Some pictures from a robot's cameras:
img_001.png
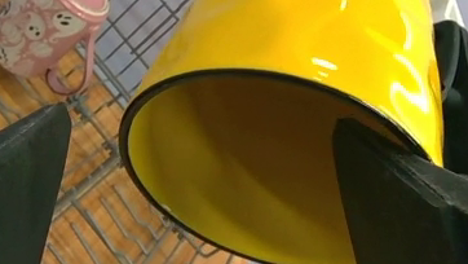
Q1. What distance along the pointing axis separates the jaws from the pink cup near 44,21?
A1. 277 mm.

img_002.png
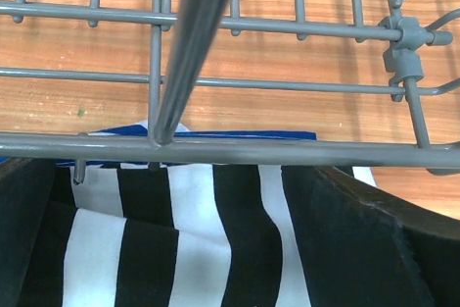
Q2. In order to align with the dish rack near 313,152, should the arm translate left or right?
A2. Right.

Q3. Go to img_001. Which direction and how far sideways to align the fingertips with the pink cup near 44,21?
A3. Left: 167 mm.

